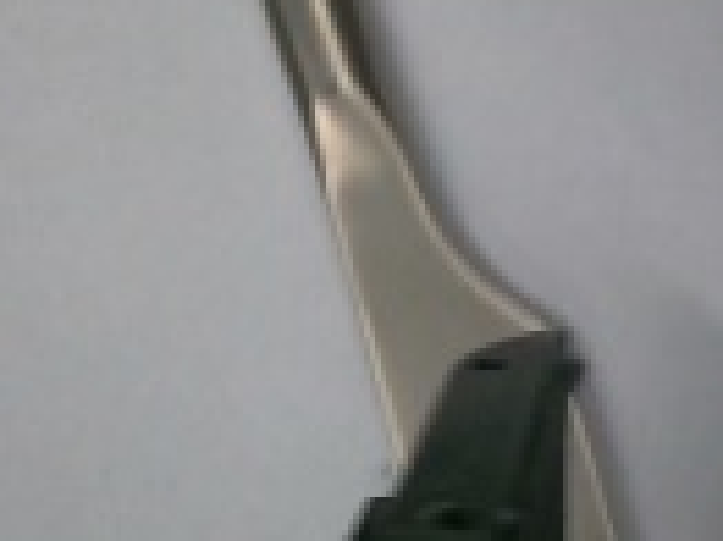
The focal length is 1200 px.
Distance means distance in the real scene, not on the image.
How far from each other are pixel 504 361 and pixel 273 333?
5.7 centimetres

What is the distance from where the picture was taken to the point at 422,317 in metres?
0.141

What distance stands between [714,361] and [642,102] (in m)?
0.032

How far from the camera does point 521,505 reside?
7.4 cm

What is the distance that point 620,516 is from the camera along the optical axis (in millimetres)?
126

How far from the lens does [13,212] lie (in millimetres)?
164

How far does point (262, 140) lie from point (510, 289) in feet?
0.123

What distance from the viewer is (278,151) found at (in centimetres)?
15.3

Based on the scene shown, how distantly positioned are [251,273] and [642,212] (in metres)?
0.048

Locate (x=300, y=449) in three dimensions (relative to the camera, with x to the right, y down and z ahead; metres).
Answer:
(-0.006, 0.021, 0.142)

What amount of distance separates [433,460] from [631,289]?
0.192ft

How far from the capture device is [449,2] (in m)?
0.151

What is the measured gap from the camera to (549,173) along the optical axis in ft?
0.459

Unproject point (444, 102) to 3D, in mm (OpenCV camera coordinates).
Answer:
(10, -20, 147)

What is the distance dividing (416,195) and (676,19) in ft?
0.122

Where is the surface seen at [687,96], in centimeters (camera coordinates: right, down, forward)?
(3.8, -2.0, 13.6)

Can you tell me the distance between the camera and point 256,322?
0.486 ft

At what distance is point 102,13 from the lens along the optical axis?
0.167 metres
